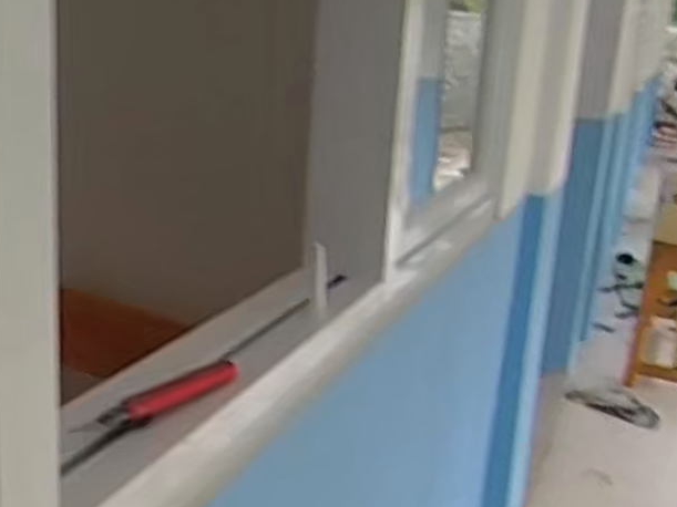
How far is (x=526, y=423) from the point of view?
2.064 metres

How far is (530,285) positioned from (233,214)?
1.020 m

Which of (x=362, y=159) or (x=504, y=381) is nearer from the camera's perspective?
(x=362, y=159)

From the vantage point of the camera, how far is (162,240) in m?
1.000

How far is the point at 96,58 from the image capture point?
36.69 inches

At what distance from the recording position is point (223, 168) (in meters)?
0.981

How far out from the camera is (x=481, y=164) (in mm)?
1488

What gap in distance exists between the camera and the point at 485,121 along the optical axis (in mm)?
1469

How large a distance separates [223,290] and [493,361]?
0.950 meters

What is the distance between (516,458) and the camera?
6.751 feet

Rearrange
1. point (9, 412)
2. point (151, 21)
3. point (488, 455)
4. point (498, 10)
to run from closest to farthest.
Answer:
point (9, 412) → point (151, 21) → point (498, 10) → point (488, 455)

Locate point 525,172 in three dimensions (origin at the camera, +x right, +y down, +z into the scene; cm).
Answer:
(36.9, -16.0, 177.4)

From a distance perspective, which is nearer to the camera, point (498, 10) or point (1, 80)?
point (1, 80)

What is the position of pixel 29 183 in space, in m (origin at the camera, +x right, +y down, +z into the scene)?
(-0.144, -0.033, 0.412)

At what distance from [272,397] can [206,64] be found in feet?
1.294

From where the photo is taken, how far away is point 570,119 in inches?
72.68

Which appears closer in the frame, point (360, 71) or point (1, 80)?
point (1, 80)

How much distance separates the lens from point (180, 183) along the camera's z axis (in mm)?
983

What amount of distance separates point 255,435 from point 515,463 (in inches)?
58.56

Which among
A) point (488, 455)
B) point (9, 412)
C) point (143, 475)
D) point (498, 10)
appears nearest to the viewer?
point (9, 412)

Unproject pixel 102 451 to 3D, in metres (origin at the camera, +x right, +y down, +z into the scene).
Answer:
(-0.155, 0.130, 0.580)

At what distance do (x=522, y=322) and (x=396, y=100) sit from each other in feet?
3.407

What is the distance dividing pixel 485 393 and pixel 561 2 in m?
0.780
